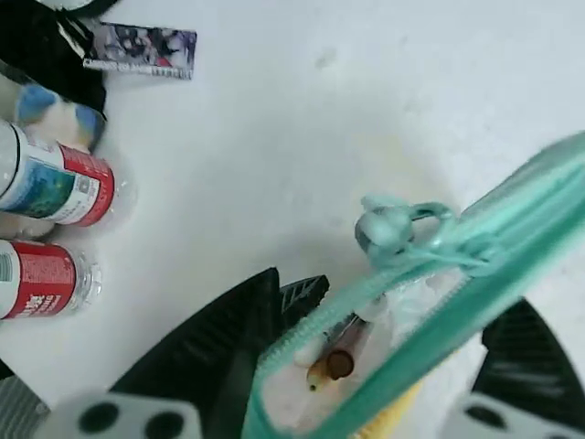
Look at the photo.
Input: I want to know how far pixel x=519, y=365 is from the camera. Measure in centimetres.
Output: 8.8 centimetres
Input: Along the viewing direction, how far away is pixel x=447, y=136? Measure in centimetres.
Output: 31.4 centimetres
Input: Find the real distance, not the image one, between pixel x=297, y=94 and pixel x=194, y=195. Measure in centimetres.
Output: 12.8 centimetres
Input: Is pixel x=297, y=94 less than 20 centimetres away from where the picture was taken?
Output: nope
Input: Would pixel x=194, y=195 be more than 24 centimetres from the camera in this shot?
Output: yep
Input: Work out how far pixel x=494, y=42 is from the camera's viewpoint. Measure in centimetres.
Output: 31.7 centimetres
